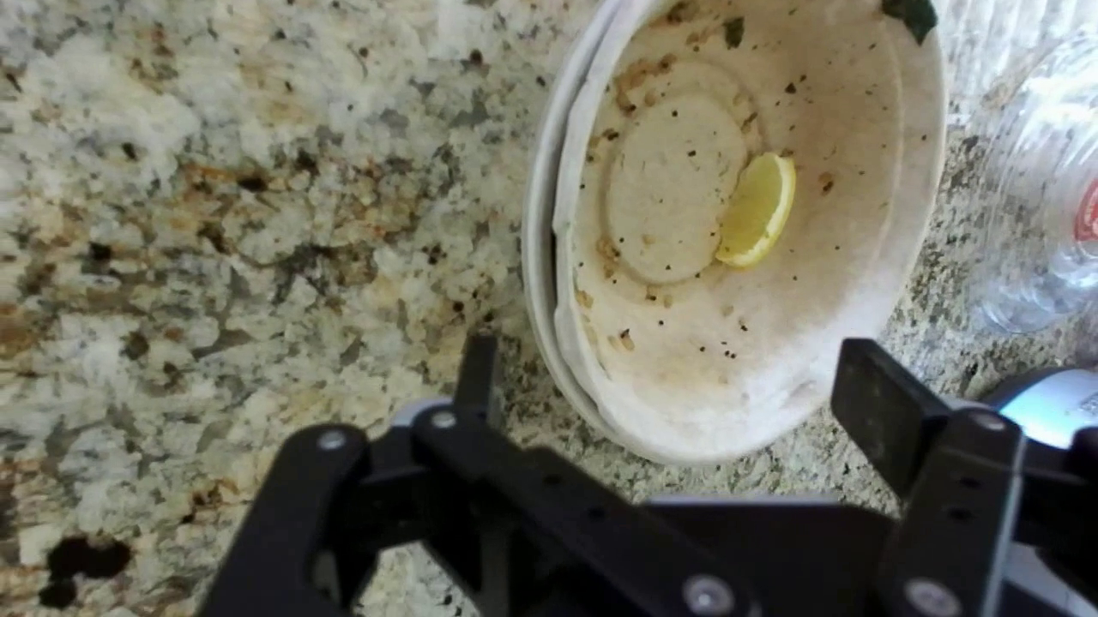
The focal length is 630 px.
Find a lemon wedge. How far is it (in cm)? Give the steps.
Pixel: (759, 211)
Opposite edges: (735, 266), (780, 156)
Span in the image = √((780 − 735)² + (266 − 156)²) = 119 px
Physical span ≈ 5.5 cm
Depth = focal length × physical span / span in the image = 630 × 5.5 / 119 = 29.1 cm
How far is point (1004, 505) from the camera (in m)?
0.087
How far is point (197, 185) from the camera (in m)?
0.191
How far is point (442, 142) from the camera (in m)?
0.226
